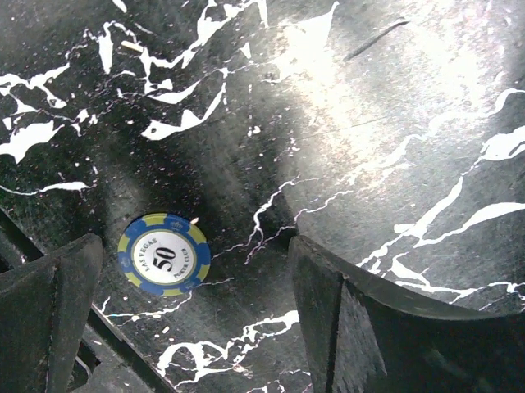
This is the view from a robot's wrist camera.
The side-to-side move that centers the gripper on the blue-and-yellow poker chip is 13mm left.
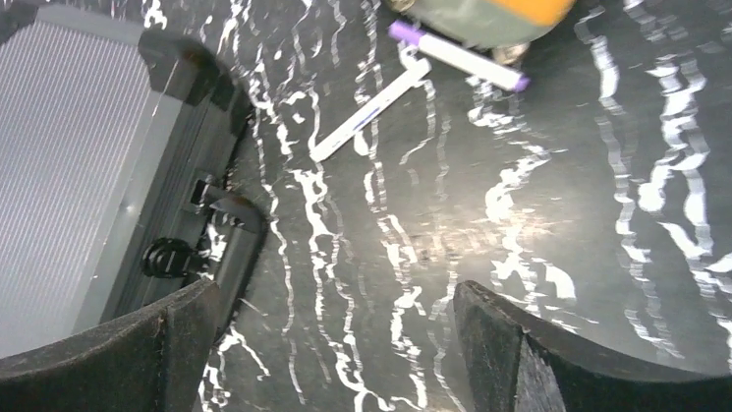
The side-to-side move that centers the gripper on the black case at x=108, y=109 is 176mm left.
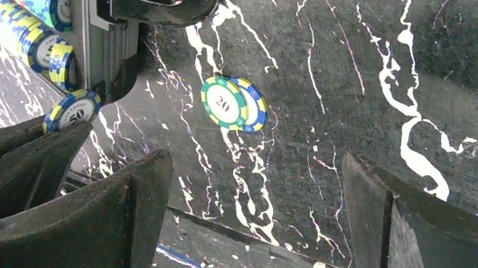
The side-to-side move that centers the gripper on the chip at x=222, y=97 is 26mm left.
